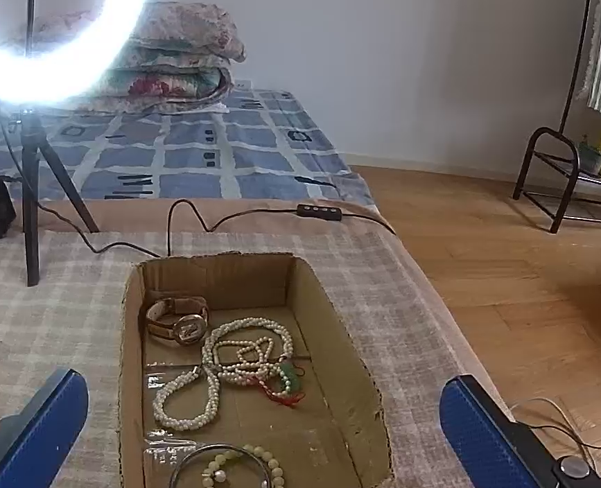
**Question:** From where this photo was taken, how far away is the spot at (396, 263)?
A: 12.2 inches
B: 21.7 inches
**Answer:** B

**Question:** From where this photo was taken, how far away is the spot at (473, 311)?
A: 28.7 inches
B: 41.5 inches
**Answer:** B

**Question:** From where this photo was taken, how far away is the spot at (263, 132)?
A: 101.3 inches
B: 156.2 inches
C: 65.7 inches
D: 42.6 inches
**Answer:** D

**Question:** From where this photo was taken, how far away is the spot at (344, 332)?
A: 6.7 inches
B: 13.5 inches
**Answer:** B

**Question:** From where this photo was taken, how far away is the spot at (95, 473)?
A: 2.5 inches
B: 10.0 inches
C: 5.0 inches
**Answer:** B

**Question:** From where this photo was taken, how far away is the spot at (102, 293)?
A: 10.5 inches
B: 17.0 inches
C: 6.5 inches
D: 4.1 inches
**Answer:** B

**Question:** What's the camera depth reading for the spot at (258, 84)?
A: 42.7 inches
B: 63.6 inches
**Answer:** B

